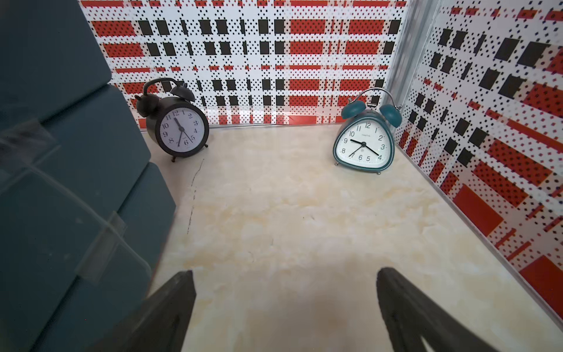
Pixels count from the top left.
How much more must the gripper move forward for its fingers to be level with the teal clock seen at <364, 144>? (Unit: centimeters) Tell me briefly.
21.6 centimetres in the pointing direction.
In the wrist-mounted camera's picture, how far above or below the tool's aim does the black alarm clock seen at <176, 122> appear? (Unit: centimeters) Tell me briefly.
1.4 centimetres up.
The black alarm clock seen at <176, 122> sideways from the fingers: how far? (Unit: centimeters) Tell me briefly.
Roughly 17.3 centimetres to the left.
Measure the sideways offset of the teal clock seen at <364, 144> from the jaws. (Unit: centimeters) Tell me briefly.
It comes to 11.8 centimetres to the right.
